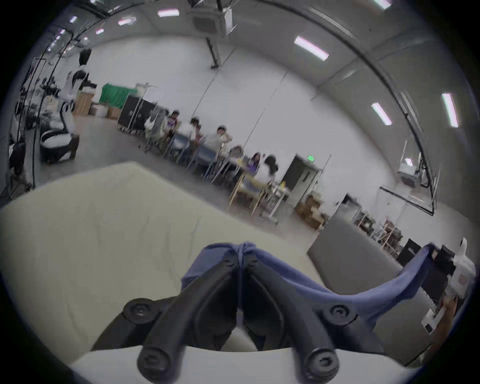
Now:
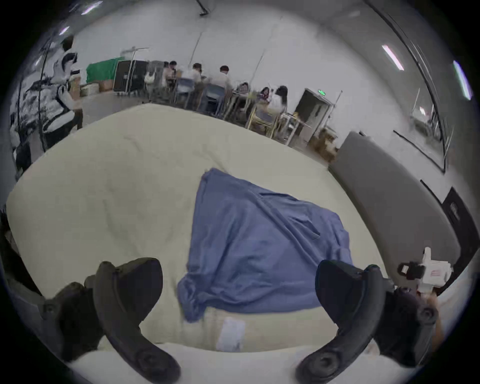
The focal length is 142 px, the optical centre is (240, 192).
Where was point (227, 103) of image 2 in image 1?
[219, 164]
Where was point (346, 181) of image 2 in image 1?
[325, 271]
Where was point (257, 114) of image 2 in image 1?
[243, 184]
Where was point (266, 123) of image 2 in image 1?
[251, 193]
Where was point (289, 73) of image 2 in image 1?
[282, 139]
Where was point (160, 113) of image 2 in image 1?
[138, 180]
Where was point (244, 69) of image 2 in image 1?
[241, 129]
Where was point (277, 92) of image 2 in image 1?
[265, 161]
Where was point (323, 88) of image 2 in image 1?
[313, 153]
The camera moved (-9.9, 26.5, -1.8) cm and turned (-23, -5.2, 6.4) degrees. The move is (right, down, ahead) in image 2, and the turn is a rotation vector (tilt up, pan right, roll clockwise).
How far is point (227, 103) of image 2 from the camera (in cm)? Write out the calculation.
In image 1: (219, 164)
Lens distortion: too large to triangulate
Depth: about 311.6 cm
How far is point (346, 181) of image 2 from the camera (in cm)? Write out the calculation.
In image 1: (325, 271)
Lens distortion: too large to triangulate
Depth: about 103.0 cm
